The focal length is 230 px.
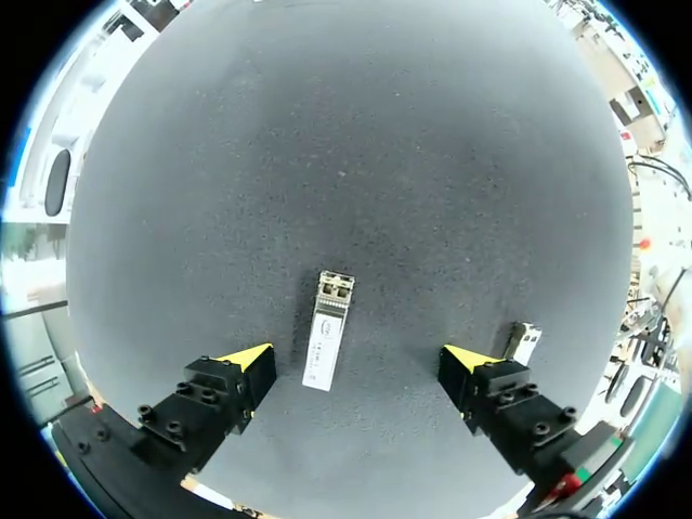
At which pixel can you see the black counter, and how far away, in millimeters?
[346, 164], 100 millimeters

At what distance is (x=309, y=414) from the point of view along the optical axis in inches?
4.05

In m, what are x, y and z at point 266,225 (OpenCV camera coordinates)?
(-0.037, -0.016, 0.103)

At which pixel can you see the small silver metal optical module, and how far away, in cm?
(327, 345), 9.2 cm

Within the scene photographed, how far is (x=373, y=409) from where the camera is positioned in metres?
0.100

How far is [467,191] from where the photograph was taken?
0.096m

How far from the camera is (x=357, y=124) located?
99mm

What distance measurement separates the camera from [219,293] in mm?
105

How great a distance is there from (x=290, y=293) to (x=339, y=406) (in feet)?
0.214

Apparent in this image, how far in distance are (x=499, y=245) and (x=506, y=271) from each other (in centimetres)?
1.4

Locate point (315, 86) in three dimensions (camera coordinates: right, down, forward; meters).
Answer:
(-0.018, -0.097, 0.100)

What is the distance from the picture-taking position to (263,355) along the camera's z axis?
9.3 centimetres

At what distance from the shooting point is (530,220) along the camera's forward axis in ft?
0.305

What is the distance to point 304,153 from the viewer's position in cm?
10.1

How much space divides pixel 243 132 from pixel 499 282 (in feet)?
0.516
